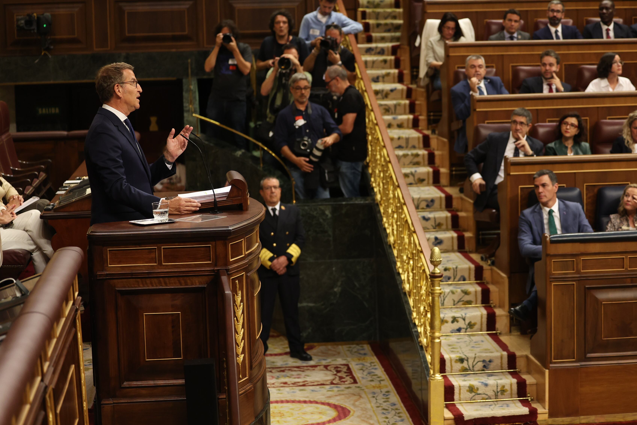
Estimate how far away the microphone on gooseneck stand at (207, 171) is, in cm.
615.6
